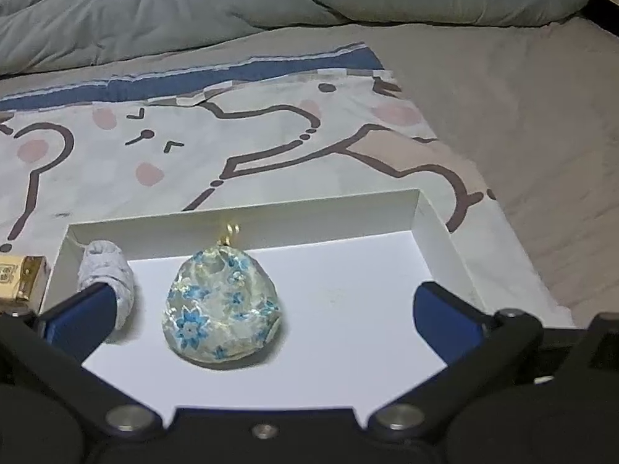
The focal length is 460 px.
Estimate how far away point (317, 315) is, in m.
0.350
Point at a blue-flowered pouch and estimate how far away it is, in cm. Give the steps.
Pixel: (222, 312)
Opposite edges: (165, 338), (267, 274)
Apparent size = √((267 - 165)² + (338 - 274)²) = 120 px
True size ≈ 9.1 cm
Distance from the camera = focal length · true size / apparent size = 460 · 9.1 / 120 = 34.9 cm
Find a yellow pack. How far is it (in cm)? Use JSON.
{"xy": [6, 281], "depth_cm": 34.5}
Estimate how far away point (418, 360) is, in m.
0.313
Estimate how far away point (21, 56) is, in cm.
70.1
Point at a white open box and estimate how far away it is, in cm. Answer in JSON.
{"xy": [247, 216], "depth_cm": 38.8}
